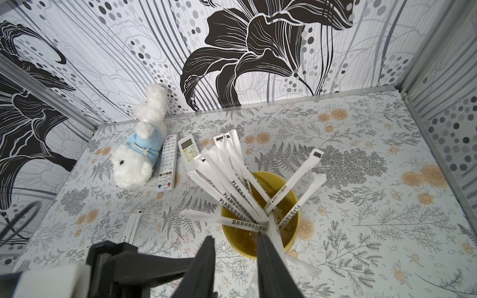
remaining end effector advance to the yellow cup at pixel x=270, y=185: 0.162 m.
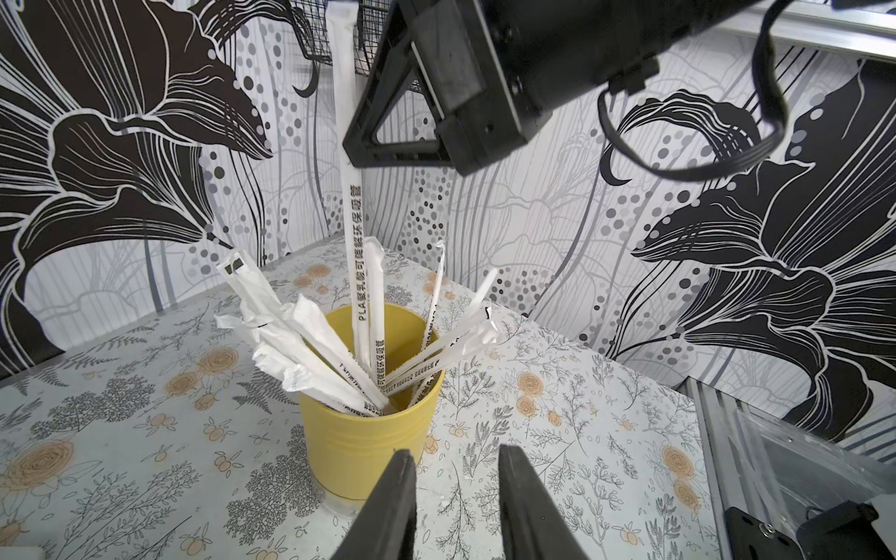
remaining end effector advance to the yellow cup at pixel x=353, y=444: 0.088 m.
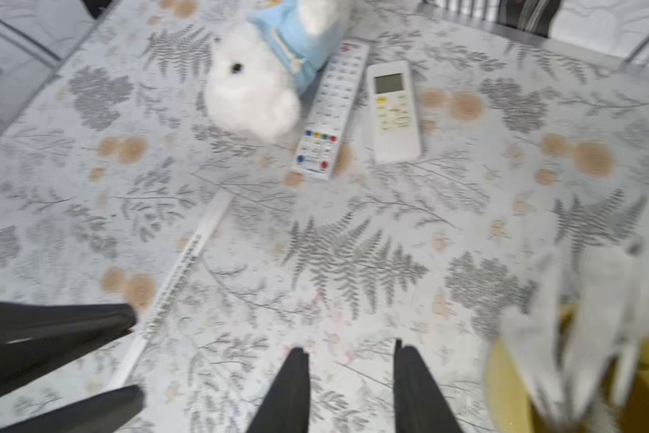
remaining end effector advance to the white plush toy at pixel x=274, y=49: 0.340 m.
